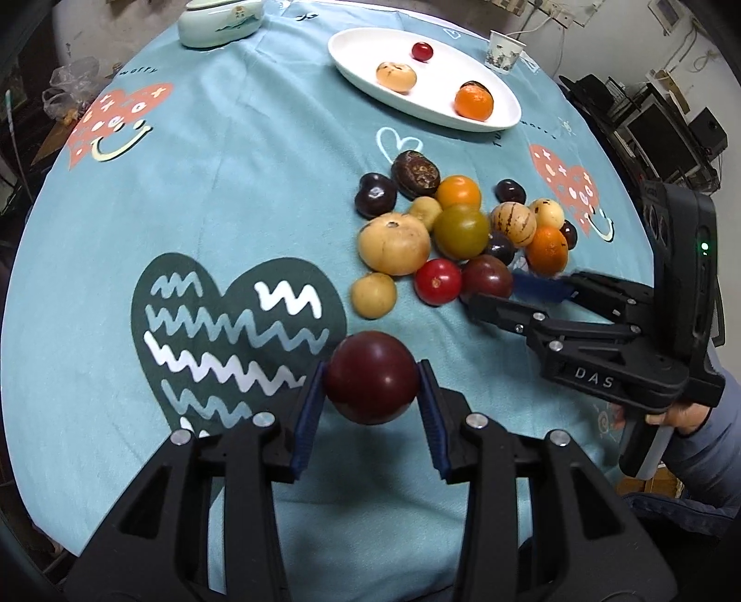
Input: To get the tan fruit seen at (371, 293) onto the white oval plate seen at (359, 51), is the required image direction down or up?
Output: up
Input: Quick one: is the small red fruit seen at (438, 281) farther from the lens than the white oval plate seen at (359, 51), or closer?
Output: closer
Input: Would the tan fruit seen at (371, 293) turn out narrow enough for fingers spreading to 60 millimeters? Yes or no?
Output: yes
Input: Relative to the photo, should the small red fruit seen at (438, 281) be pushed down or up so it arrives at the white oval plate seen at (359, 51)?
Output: up
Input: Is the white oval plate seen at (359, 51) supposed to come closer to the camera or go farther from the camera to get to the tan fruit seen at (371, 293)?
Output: closer
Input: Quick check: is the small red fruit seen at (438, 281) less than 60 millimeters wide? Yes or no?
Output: yes
